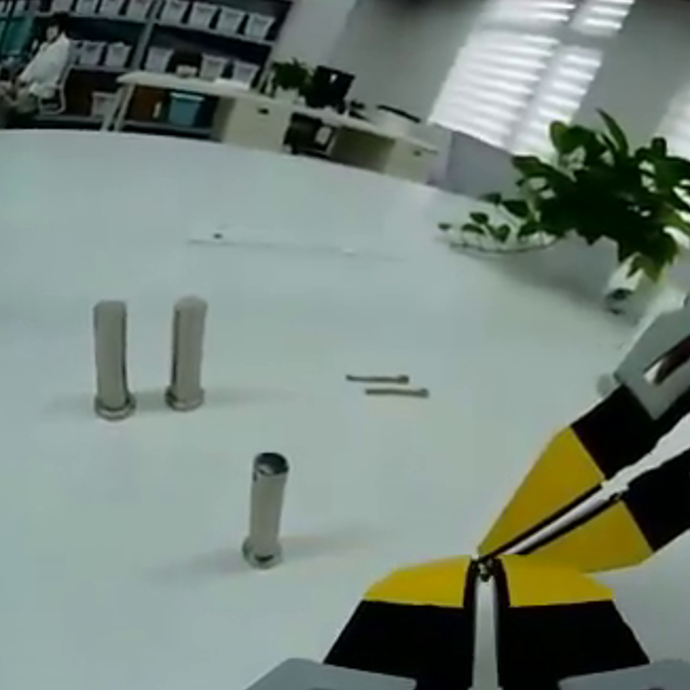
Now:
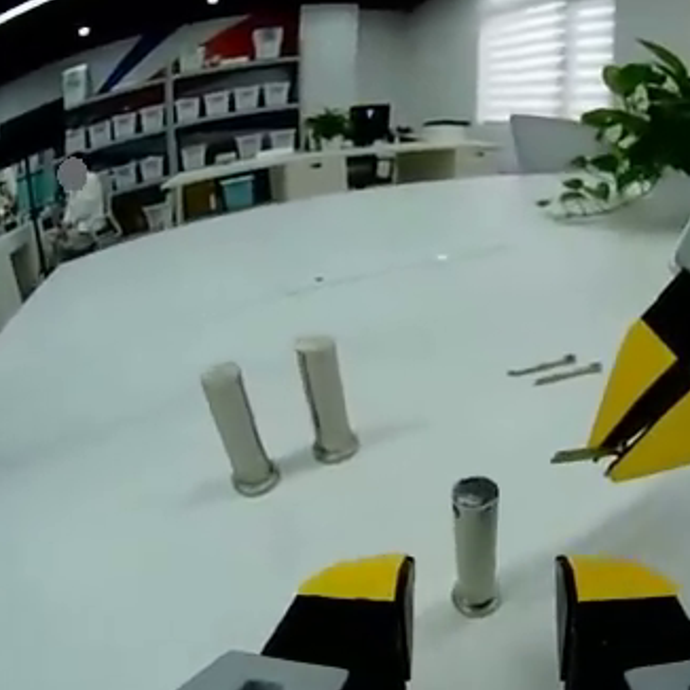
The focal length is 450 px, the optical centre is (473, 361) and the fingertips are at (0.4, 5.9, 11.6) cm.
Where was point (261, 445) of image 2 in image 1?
[125, 377]
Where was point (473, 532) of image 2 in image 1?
[264, 497]
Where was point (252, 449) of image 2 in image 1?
[117, 379]
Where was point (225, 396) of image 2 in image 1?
[109, 328]
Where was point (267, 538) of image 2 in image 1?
[109, 464]
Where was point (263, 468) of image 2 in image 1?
[121, 398]
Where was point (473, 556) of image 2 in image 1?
[261, 517]
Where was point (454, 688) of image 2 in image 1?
[235, 625]
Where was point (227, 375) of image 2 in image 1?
[116, 311]
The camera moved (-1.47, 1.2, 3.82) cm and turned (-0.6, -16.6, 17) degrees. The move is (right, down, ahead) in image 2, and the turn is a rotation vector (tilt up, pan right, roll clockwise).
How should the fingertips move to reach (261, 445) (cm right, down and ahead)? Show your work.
Match in image 1: (125, 377)
Lens distortion: too large to triangulate
Estimated depth ≈ 20.0 cm
Right of the camera ≈ -10.4 cm
Down from the camera ≈ 4.1 cm
From the fingertips = (right, down, depth) - fingertips = (-10.4, 4.1, 20.0) - (0.4, 5.9, 11.6) = (-10.8, -1.8, 8.4) cm
Would closing now pinch that exact spot? no
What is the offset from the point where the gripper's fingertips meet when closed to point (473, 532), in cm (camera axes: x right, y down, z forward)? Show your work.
Match in image 1: (264, 497)
Lens distortion: too large to triangulate
Estimated depth ≈ 12.9 cm
Right of the camera ≈ 0.0 cm
Down from the camera ≈ 5.2 cm
From the fingertips = (right, down, depth) - fingertips = (0.0, 5.2, 12.9) - (0.4, 5.9, 11.6) = (-0.4, -0.7, 1.3) cm
Would closing now pinch that exact spot? maybe
